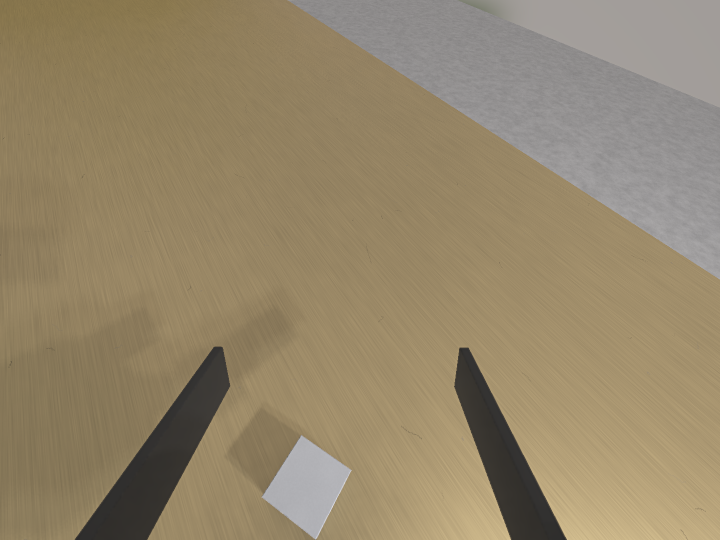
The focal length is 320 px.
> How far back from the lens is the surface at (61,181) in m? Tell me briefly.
The camera depth at the surface at (61,181) is 0.361 meters.
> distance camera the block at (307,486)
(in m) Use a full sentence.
The distance between the lens and the block at (307,486) is 0.177 meters.
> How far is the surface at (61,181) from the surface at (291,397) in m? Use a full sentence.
distance from the surface at (61,181) to the surface at (291,397) is roughly 0.365 meters
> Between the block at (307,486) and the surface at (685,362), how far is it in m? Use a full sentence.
The estimated distance from the block at (307,486) to the surface at (685,362) is 0.342 meters.
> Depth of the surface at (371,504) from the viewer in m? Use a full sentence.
The surface at (371,504) appears at a camera distance of 0.204 meters.
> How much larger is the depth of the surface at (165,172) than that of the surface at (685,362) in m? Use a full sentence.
Along the optical axis, the surface at (165,172) is offset behind the surface at (685,362) by 0.098 meters.
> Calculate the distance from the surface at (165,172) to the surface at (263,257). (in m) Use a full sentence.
The direct distance between the surface at (165,172) and the surface at (263,257) works out to 0.186 meters.
